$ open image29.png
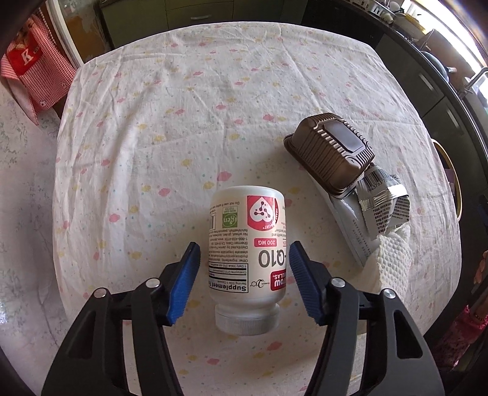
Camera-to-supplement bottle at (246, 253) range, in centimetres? 9.1 cm.
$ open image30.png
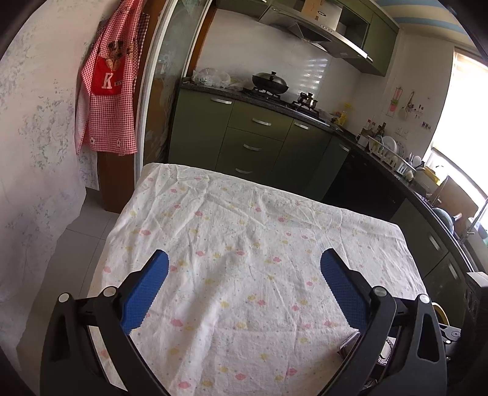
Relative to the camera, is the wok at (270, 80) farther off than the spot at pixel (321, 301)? Yes.
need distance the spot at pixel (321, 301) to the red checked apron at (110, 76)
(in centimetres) 92.9 cm.
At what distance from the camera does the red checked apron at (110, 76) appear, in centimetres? 48.3 cm.
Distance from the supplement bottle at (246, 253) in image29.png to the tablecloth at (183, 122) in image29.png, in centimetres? 13.6 cm.
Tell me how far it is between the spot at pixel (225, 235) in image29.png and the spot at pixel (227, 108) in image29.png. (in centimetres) 13.2 cm.
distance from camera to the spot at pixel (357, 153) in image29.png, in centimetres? 12.1 cm.
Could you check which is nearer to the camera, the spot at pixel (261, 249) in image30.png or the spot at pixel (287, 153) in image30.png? The spot at pixel (261, 249) in image30.png.
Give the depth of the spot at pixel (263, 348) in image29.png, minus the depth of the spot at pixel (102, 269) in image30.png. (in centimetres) -2.9 cm.
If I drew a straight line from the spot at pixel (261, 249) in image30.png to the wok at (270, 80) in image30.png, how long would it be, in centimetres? 143.9 cm.
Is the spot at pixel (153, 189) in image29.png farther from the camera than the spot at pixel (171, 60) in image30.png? No.
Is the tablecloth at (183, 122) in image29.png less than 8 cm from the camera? No.
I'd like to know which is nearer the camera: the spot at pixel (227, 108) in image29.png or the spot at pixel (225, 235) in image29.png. The spot at pixel (225, 235) in image29.png.
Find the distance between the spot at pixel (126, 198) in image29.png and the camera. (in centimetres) 13.7 cm.
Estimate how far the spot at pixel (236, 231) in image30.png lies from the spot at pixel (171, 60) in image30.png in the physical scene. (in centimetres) 104.0 cm.
